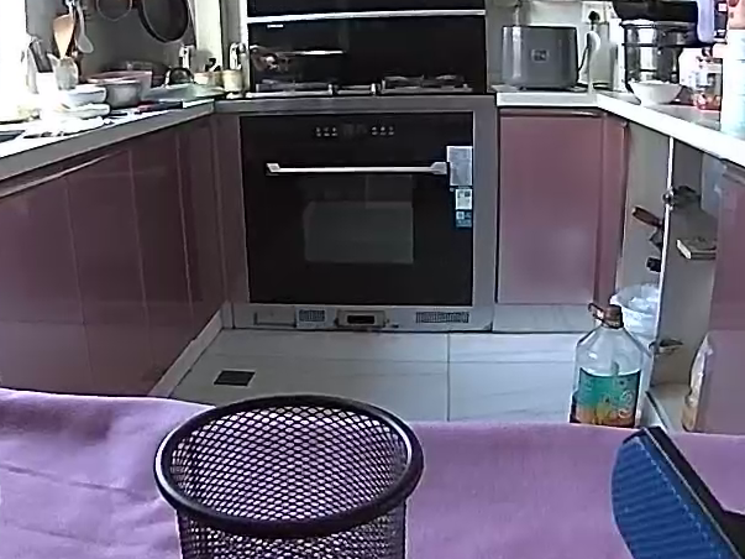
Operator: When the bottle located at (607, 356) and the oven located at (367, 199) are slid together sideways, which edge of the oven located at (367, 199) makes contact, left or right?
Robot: right
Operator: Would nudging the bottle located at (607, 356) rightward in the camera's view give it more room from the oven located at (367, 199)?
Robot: yes
